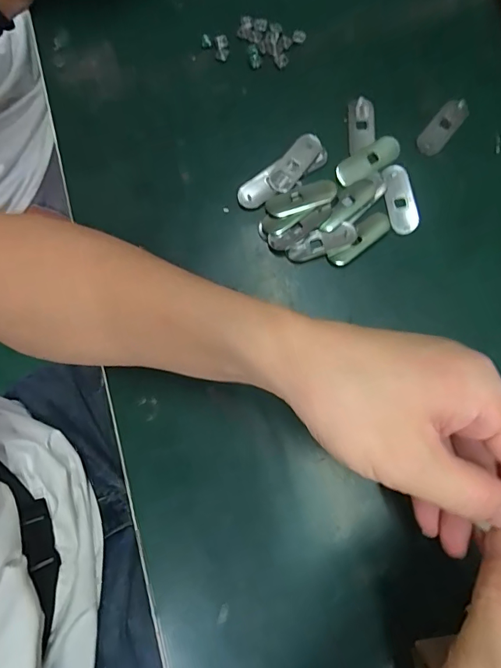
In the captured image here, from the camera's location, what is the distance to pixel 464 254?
0.973 feet

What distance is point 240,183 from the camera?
0.996 feet

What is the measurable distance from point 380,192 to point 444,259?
2.57 inches

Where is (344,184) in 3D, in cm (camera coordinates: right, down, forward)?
(6.7, -10.7, 30.4)

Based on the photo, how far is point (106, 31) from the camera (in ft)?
1.094

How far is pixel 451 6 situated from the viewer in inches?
13.08

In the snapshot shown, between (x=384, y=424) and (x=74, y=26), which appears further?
(x=74, y=26)

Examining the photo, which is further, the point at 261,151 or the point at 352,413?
the point at 261,151

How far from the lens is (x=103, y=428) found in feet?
1.484

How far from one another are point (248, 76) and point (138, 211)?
0.135 meters

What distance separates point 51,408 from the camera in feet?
1.420

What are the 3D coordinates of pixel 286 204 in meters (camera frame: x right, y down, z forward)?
(0.025, -0.091, 0.299)

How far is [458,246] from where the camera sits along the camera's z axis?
0.977ft

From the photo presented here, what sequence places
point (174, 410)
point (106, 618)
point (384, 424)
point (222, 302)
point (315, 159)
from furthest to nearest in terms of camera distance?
point (106, 618)
point (315, 159)
point (174, 410)
point (222, 302)
point (384, 424)

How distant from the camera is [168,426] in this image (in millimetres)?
279

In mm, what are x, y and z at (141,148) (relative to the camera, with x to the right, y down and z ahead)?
(-81, -138, 318)

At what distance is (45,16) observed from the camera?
33.8 cm

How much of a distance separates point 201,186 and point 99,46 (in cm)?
14.7

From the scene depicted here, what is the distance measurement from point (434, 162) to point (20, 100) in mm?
476

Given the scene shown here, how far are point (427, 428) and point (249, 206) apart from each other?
200mm

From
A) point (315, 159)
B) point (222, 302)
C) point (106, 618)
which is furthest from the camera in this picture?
point (106, 618)

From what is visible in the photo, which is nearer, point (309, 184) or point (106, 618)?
point (309, 184)

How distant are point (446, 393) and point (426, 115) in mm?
239
